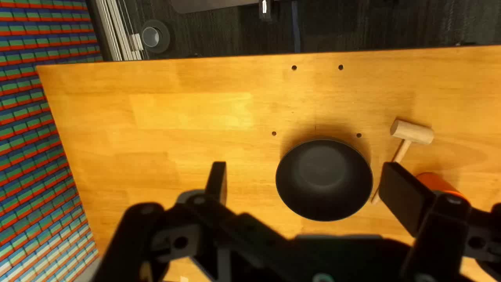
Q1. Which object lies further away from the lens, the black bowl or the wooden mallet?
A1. the black bowl

